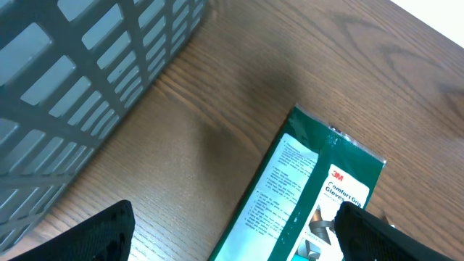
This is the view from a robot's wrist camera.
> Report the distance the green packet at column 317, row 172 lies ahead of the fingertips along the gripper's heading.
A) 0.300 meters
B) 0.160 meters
B)
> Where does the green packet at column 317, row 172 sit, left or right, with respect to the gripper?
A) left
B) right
B)
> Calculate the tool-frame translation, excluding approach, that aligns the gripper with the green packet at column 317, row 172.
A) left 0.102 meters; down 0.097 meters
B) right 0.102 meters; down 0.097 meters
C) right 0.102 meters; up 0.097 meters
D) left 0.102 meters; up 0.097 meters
B)
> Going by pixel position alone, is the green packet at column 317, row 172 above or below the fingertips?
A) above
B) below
A)
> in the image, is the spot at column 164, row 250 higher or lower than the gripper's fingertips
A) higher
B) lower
B)
